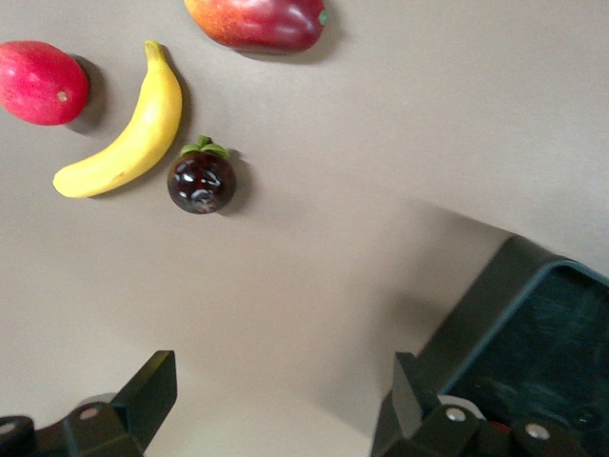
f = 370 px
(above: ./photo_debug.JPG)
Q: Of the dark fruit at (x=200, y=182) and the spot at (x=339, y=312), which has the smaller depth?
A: the dark fruit at (x=200, y=182)
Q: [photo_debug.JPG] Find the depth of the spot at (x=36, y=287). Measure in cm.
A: ~46.9 cm
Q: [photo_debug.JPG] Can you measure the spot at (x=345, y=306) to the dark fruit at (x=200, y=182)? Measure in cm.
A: ~18.1 cm
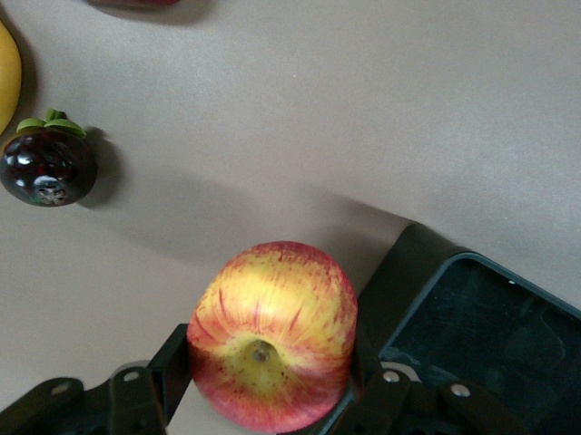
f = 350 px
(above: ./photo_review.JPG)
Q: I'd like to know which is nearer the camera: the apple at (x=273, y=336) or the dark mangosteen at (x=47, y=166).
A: the apple
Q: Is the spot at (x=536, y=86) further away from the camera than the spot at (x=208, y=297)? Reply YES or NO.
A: YES
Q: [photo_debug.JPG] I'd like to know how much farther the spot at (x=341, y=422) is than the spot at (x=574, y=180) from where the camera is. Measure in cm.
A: ~11.1 cm
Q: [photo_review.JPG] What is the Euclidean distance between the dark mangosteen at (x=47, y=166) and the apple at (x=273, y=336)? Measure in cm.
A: ~21.1 cm
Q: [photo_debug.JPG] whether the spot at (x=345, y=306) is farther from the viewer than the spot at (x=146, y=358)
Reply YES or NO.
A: NO
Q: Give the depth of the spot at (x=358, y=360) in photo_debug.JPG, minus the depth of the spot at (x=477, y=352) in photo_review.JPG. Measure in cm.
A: 7.9 cm
